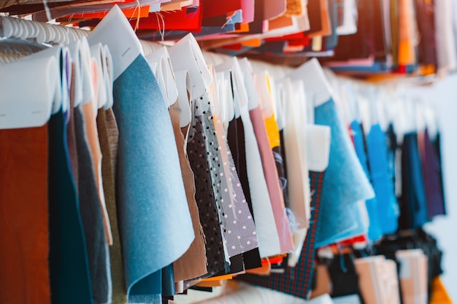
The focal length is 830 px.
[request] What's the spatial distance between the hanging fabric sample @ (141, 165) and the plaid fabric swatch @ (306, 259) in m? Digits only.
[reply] 0.62
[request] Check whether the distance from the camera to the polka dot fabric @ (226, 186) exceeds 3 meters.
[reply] no
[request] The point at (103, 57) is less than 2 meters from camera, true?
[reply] yes
